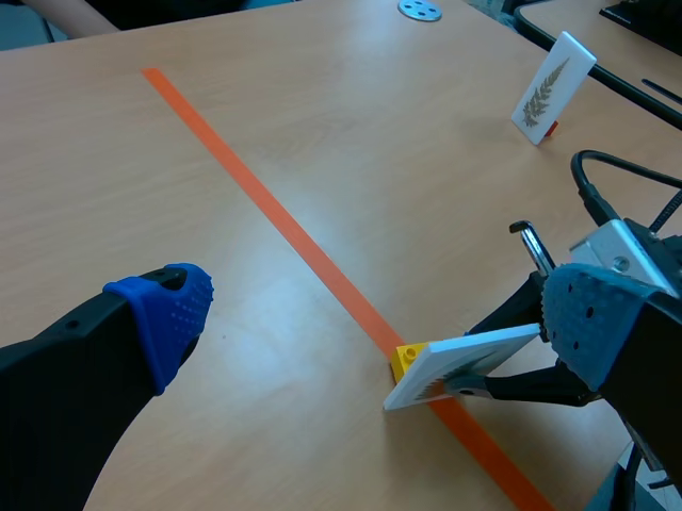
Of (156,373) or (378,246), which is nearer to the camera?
(156,373)

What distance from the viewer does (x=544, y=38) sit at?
696mm

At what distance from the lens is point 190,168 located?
0.39 m

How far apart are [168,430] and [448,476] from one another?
0.18 meters

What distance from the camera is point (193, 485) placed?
249mm

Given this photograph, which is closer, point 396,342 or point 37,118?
point 396,342

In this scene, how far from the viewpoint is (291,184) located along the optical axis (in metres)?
0.40

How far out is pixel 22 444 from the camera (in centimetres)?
6.1

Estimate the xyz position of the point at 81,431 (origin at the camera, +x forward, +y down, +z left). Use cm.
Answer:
(7.2, 2.9, 4.6)

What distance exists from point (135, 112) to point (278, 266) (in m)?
0.24

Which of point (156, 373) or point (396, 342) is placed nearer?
point (156, 373)

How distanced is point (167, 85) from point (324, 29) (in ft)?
0.79

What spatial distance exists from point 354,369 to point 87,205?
0.858 feet

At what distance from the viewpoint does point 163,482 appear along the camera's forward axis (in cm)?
24.8

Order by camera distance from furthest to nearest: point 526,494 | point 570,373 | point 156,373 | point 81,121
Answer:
point 81,121 → point 526,494 → point 570,373 → point 156,373

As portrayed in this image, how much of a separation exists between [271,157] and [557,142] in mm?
347

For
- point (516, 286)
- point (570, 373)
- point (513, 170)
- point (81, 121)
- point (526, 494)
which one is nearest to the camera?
point (570, 373)

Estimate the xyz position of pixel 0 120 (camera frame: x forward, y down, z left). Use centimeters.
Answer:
(39.1, -13.5, 32.5)

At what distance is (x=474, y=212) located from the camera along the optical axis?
0.42 m

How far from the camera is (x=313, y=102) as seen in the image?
0.48 m

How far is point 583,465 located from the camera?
290mm

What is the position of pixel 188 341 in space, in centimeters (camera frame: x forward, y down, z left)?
(10.2, 1.9, 3.8)

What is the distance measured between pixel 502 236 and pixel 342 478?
263 millimetres
